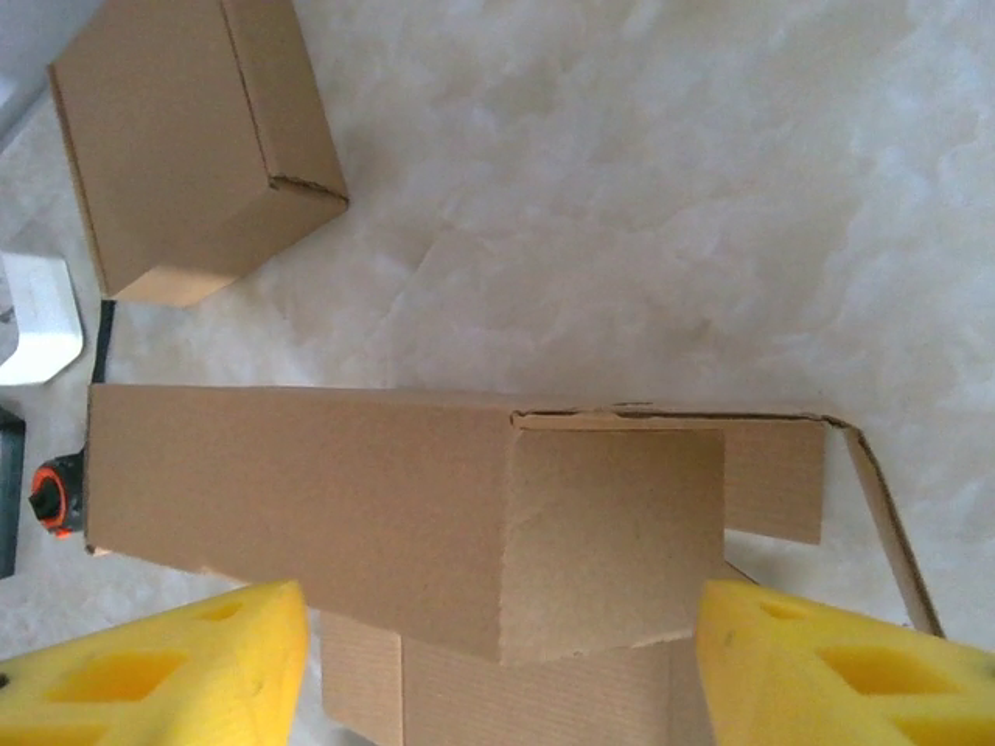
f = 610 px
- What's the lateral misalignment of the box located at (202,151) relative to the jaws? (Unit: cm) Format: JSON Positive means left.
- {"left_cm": 14.7}
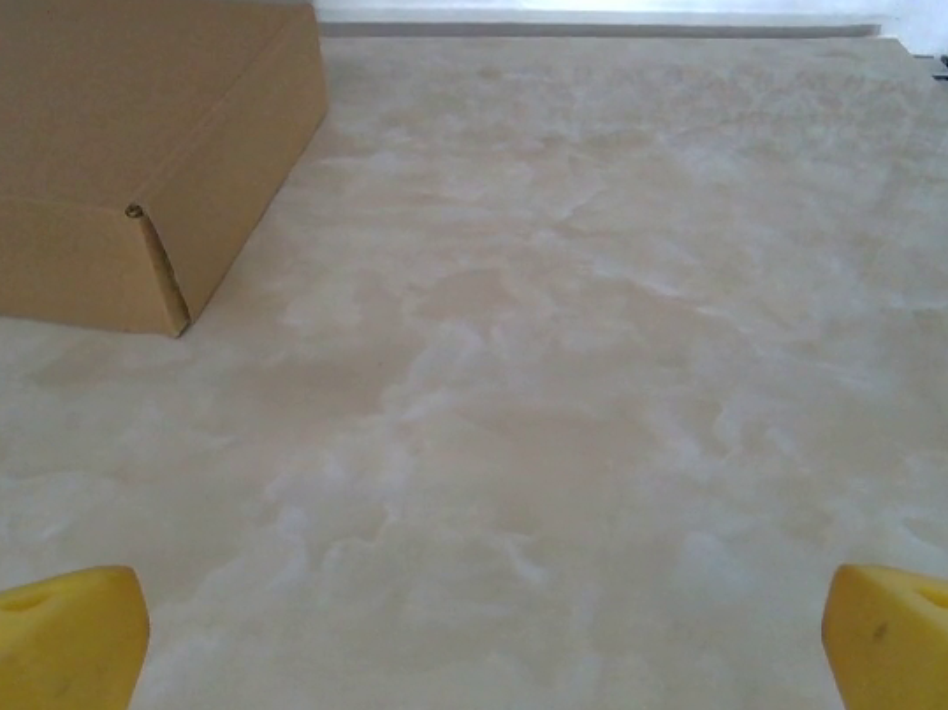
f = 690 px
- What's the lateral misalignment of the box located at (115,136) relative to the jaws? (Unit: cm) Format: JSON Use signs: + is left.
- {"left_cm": 12.5}
